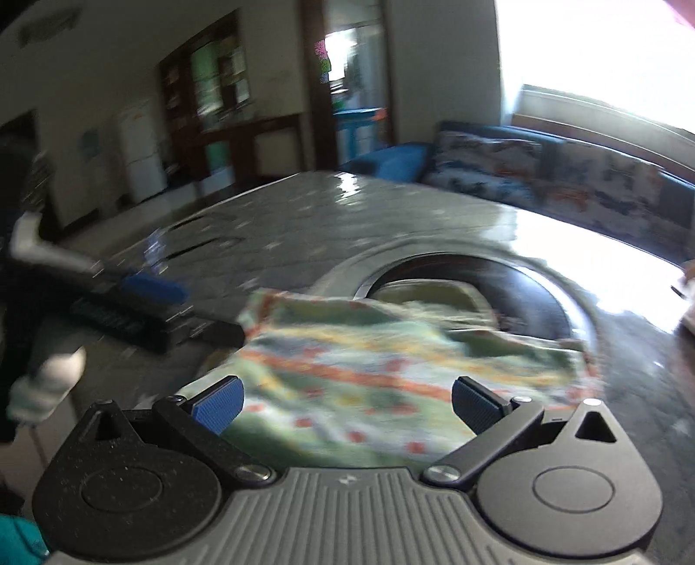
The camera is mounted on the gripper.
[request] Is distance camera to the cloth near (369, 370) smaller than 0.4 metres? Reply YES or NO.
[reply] YES.
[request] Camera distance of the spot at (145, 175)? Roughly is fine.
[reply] About 3.5 metres.
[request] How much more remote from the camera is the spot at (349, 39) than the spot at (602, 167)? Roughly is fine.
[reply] About 2.0 metres.
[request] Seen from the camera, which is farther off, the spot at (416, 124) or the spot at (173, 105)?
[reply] The spot at (173, 105).
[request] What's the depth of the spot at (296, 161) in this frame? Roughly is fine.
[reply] About 2.8 metres.
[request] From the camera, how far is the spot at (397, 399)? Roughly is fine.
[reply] About 0.2 metres.
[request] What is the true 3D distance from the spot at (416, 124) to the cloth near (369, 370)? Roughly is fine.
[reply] About 2.2 metres.
